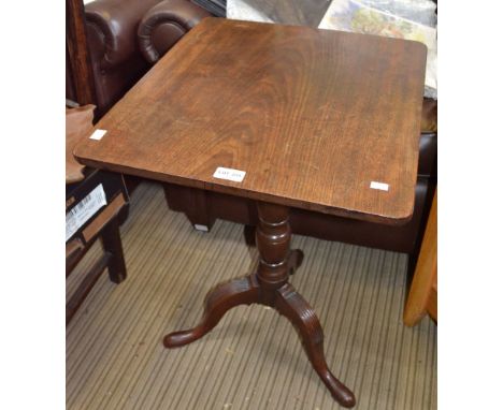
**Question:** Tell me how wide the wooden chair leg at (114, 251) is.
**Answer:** 0.04 metres

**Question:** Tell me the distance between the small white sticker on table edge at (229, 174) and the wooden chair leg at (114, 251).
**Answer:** 0.73 metres

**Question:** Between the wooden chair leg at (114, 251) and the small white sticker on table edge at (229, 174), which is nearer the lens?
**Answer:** the small white sticker on table edge

